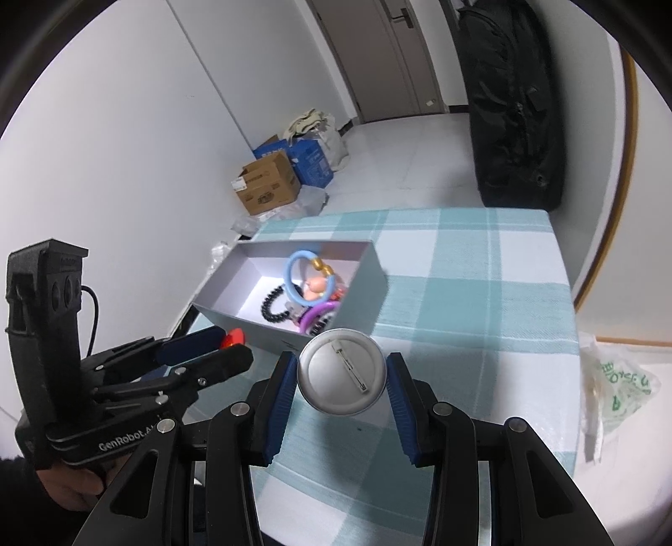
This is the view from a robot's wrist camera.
**Tell me whether the checked table at pixel (483,294) is closer to the camera than the silver badge at pixel (342,377).**
No.

**Tell me whether point (480,402) is closer to the camera than point (384,379).**
No.

**Tell me whether point (372,246) is closer to the camera than point (240,93).**
Yes.

**Tell me whether point (415,180) is closer to the camera than point (490,275).**
No.

**Would point (292,118) be more than 300 cm from the camera in this shot?**
No.

